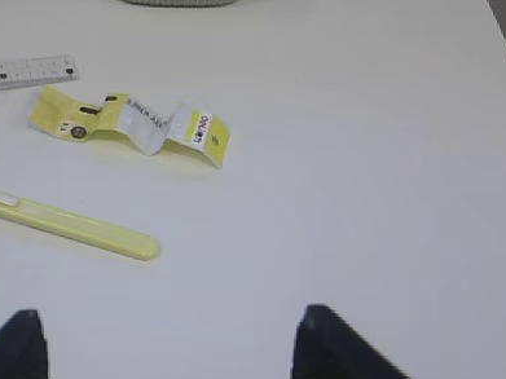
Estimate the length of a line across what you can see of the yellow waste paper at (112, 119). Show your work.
Physical size ≈ 14.0 cm
Opposite edges: (35, 105), (228, 141)
Size in pixels = √((228 − 35)² + (141 − 105)²) = 196 px
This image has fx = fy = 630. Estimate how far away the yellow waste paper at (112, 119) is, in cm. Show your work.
Depth = focal length × physical size ÷ size in pixels = 630 × 14.0 ÷ 196 = 45.0 cm
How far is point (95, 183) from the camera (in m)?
0.423
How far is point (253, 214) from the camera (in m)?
0.411
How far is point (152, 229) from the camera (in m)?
0.401
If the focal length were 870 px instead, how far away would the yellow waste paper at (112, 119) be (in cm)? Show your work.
Depth = focal length × physical size ÷ size in pixels = 870 × 14.0 ÷ 196 = 62.1 cm
